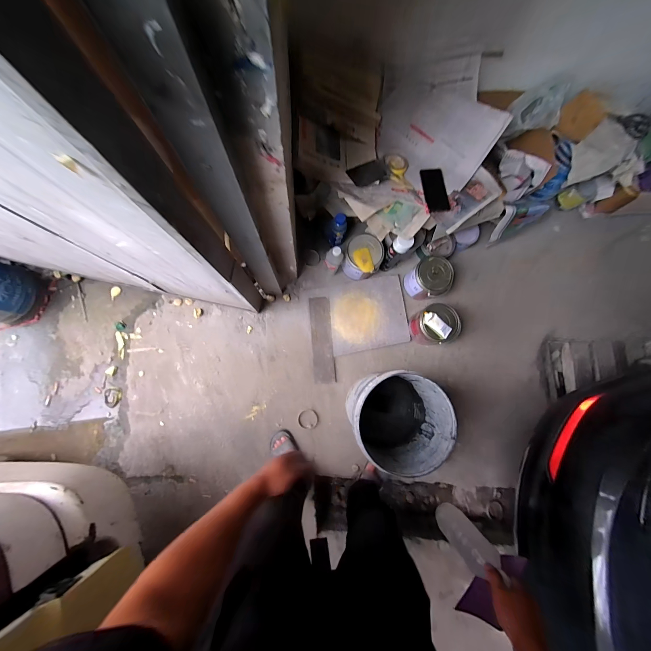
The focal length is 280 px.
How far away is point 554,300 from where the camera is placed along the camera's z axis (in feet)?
4.298

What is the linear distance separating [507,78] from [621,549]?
1.449 meters

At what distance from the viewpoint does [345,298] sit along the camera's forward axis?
1.207m

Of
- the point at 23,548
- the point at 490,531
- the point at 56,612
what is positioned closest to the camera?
the point at 56,612

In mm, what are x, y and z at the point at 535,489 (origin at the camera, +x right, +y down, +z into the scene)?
(586, 457, 777)

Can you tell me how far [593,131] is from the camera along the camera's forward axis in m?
1.059

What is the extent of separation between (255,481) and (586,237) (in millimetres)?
1932

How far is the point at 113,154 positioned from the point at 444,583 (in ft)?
5.289

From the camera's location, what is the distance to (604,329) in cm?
133.8

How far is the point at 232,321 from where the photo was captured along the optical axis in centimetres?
124.1

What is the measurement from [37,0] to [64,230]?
60.1cm

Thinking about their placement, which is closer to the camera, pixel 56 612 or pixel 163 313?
pixel 56 612

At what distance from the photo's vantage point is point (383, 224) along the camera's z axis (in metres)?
0.974

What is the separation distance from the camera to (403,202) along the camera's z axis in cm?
92.0

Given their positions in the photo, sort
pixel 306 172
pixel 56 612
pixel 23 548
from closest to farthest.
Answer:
pixel 56 612
pixel 23 548
pixel 306 172

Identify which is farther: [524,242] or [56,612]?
[524,242]

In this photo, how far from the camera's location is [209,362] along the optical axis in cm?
121.9

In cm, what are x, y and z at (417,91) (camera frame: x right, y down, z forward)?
(33.6, -85.1, 101.5)

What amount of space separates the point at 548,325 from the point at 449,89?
1.087m

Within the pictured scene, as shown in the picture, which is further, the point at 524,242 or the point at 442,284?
the point at 524,242

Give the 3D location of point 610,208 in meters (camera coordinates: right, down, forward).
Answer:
(1.382, -0.566, 1.352)

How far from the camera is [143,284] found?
1176mm

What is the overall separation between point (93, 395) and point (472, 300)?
177.3 centimetres
